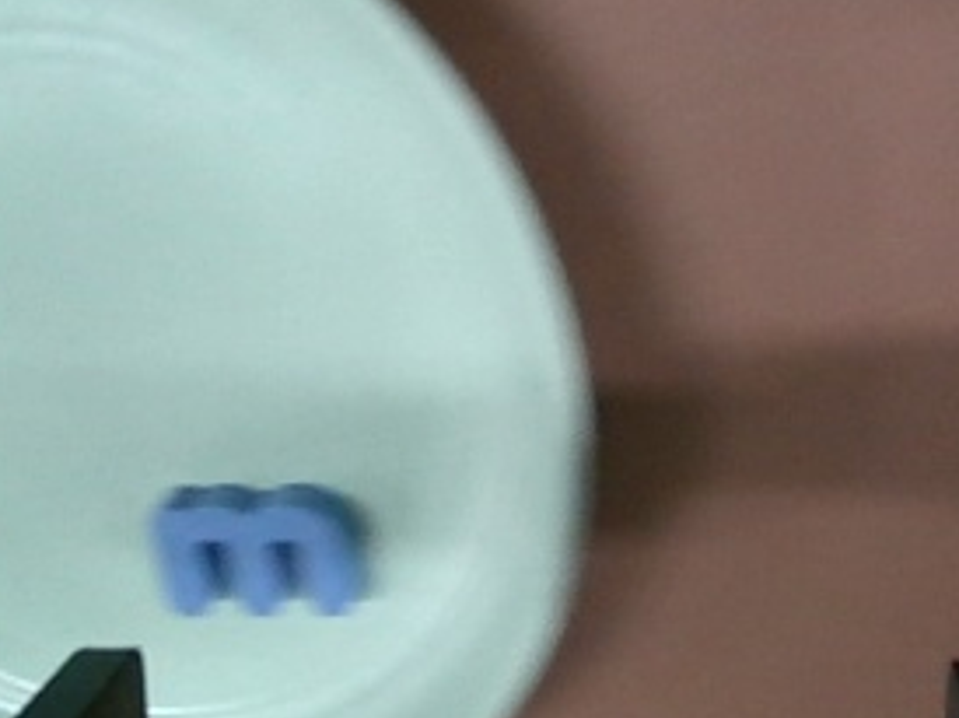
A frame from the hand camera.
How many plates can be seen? There is one plate in view.
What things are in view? A blue letter m, a pale plate, a brown surface and dark gripper tips at the edge are in view.
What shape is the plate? The plate looks round, with a curved edge.
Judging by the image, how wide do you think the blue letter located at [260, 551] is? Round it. 1 inch.
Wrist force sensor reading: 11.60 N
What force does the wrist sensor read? 11.60 N
